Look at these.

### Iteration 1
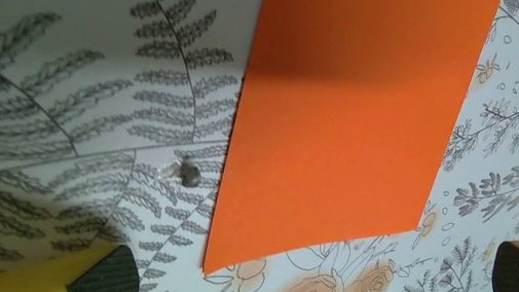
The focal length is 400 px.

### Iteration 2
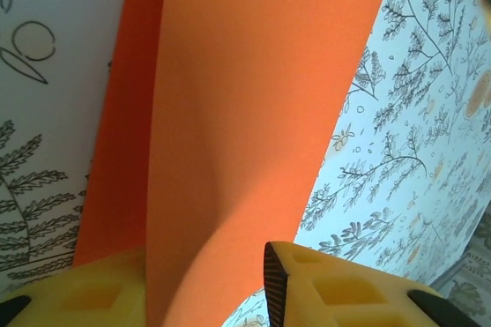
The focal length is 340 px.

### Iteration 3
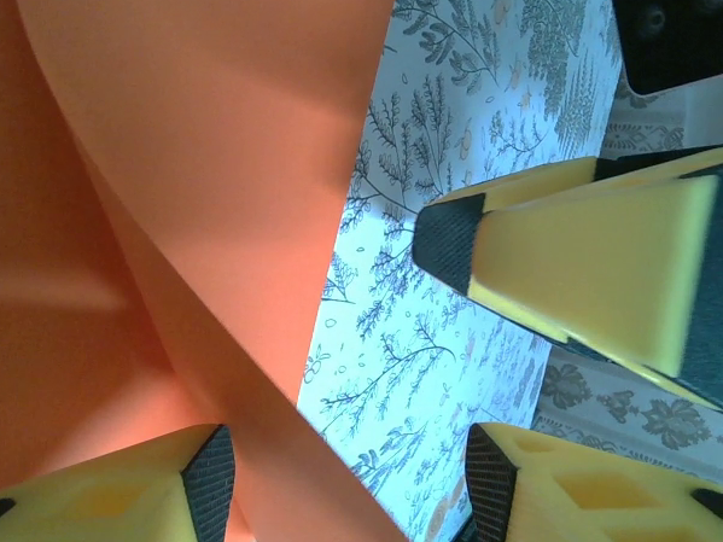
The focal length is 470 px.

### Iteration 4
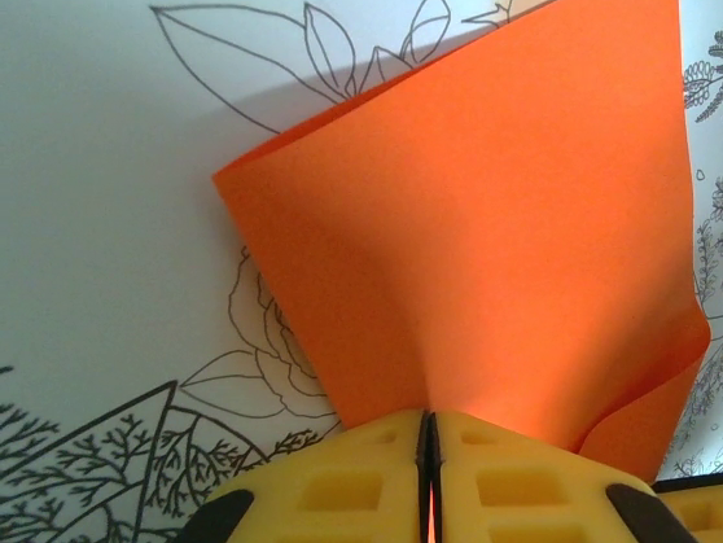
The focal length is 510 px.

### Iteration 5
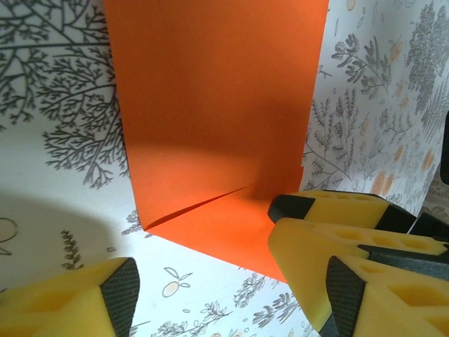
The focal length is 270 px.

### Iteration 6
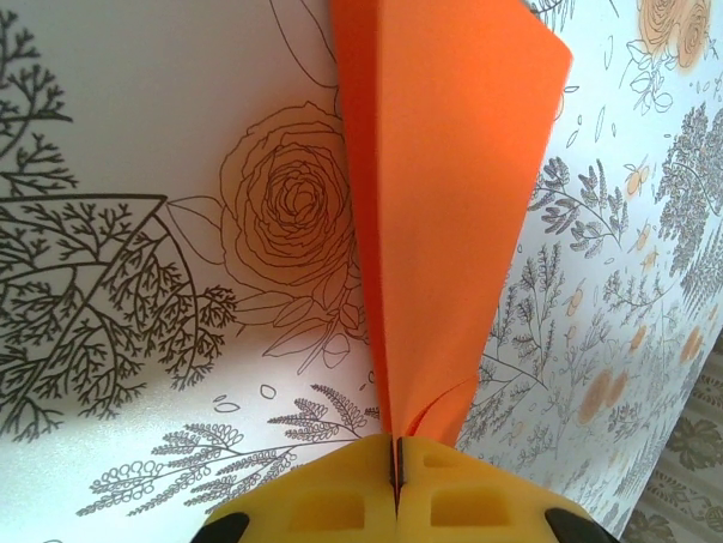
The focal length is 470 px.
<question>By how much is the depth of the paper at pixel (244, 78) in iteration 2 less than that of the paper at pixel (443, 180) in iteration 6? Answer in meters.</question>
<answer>0.025</answer>
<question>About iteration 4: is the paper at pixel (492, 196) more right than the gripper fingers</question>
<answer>yes</answer>
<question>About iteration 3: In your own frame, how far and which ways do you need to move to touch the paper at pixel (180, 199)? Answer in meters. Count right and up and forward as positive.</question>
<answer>-0.036, 0.042, 0.026</answer>
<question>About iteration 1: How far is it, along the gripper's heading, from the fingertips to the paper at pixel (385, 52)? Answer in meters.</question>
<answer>0.050</answer>
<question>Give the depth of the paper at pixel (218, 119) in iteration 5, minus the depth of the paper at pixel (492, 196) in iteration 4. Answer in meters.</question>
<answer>0.021</answer>
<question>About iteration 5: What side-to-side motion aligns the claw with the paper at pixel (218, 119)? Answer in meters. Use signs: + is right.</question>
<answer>-0.005</answer>
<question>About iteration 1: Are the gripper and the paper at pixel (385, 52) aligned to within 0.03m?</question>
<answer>no</answer>
